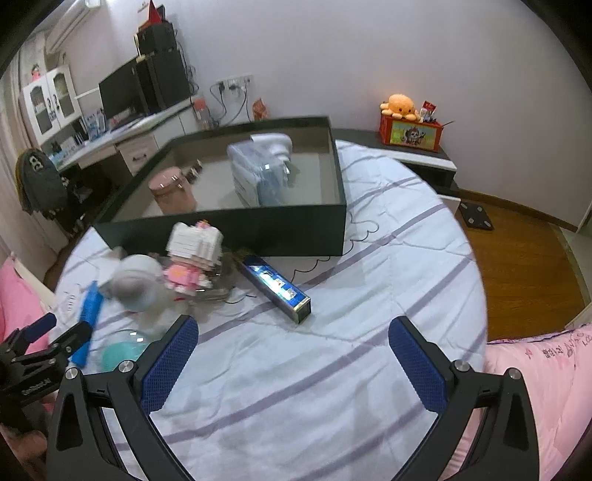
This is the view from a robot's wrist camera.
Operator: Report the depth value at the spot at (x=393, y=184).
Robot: ~25.6 cm
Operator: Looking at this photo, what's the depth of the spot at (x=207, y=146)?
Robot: ~34.6 cm
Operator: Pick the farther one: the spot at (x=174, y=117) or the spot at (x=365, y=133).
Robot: the spot at (x=365, y=133)
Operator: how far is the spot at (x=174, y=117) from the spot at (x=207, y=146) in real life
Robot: ~97.5 cm
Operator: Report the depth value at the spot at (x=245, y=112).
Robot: ~121.2 cm
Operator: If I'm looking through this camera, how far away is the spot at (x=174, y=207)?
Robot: ~24.1 cm
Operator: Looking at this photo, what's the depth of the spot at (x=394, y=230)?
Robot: ~20.7 cm
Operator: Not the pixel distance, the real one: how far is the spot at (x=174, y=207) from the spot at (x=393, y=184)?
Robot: ~26.8 cm
